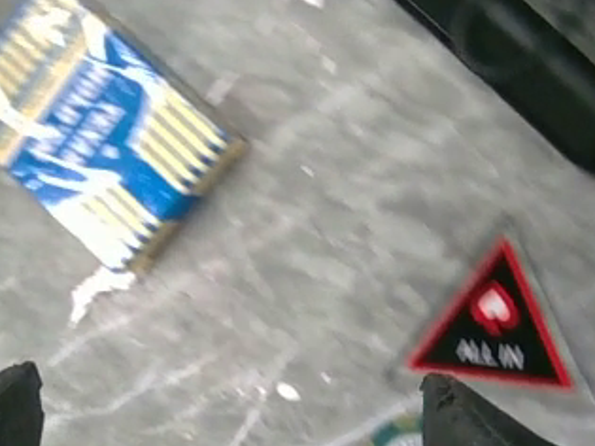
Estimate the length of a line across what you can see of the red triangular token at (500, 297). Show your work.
Actual span ≈ 4.7 cm
Opposite edges: (490, 379), (508, 242)
Span in the image = √((508 - 490)² + (379 - 242)²) = 138 px
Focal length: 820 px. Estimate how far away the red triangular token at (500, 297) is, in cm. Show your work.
Depth = focal length · actual span / span in the image = 820 · 4.7 / 138 = 27.9 cm
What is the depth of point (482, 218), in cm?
28.2
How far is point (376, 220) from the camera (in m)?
0.291
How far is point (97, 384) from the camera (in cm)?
32.6
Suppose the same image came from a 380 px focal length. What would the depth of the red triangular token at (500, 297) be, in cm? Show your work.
Depth = focal length · actual span / span in the image = 380 · 4.7 / 138 = 12.9 cm
